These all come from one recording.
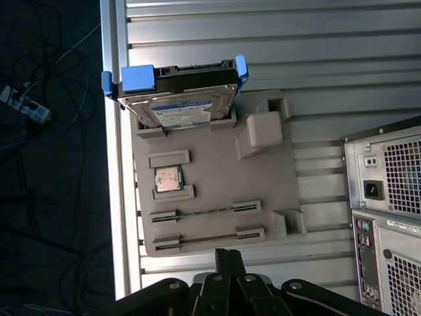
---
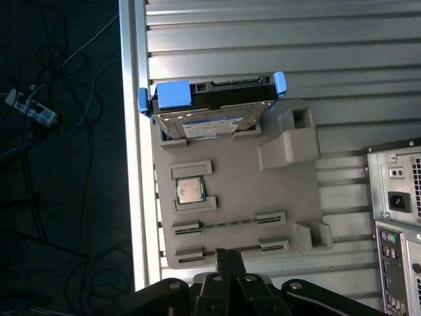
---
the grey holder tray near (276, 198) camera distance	0.354 m
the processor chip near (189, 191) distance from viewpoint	0.341 m
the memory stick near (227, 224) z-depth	0.341 m
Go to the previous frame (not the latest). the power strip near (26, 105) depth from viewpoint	1.132 m
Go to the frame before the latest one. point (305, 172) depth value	0.369 m
